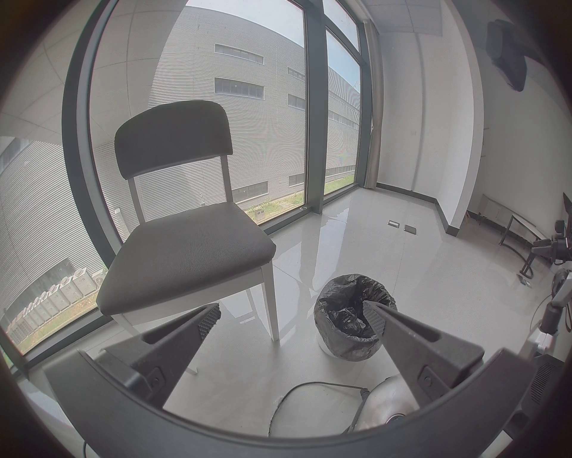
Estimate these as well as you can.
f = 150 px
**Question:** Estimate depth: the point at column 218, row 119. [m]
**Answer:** Somewhere near 0.426 m.

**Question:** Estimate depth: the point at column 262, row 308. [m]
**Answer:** Somewhere near 0.635 m.

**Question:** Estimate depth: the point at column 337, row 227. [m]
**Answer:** Somewhere near 1.247 m.

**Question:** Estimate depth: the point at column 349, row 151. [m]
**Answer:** Somewhere near 1.967 m.

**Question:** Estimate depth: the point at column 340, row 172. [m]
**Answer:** Somewhere near 1.941 m.

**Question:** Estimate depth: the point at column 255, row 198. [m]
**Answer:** Somewhere near 1.065 m.

